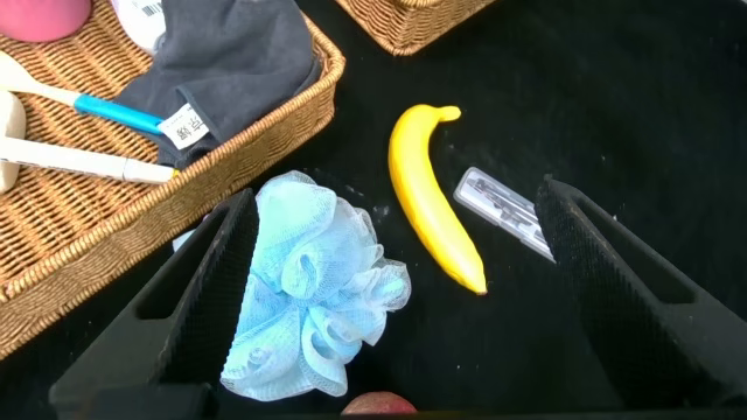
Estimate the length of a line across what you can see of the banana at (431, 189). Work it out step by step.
Real span ~ 15.5 cm
Opposite edges: (419, 105), (444, 270)
Span in pixels = sqrt((444 - 419)**2 + (270 - 105)**2) = 167 px
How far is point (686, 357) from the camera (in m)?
0.065
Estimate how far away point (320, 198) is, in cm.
20.9
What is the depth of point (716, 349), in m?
0.065
